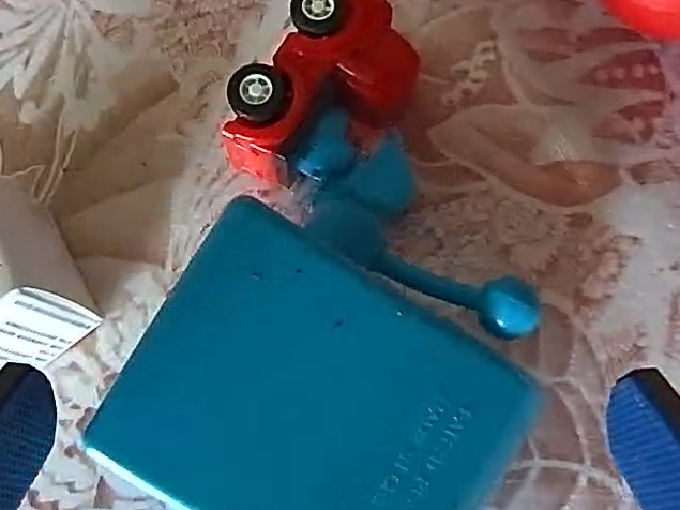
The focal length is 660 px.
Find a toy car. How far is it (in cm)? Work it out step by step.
Pixel: (344, 56)
Endpoints: (253, 176), (387, 2)
Apparent span = √((387 − 253)² + (176 − 2)²) = 220 px
True span ≈ 5.3 cm
Depth = focal length × true span / apparent span = 660 × 5.3 / 220 = 15.9 cm
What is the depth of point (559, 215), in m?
0.150
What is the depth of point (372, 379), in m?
0.105
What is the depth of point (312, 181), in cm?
15.9
